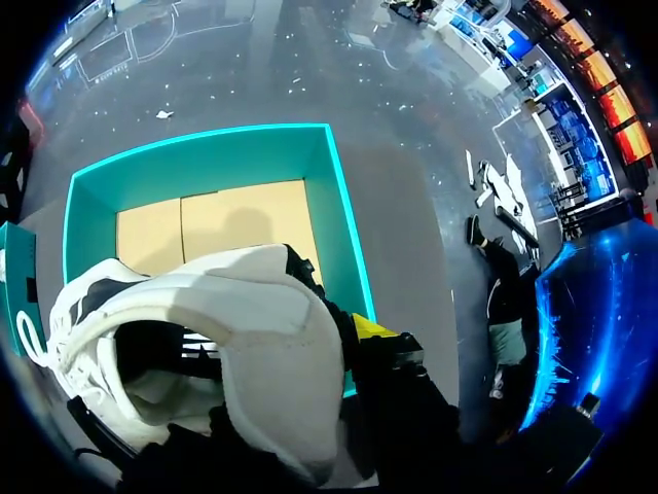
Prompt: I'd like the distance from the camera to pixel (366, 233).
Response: 38.3 cm

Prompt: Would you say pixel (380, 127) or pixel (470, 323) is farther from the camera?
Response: pixel (470, 323)

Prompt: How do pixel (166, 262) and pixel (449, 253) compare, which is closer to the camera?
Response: pixel (166, 262)

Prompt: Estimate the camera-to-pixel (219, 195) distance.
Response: 30.8 cm

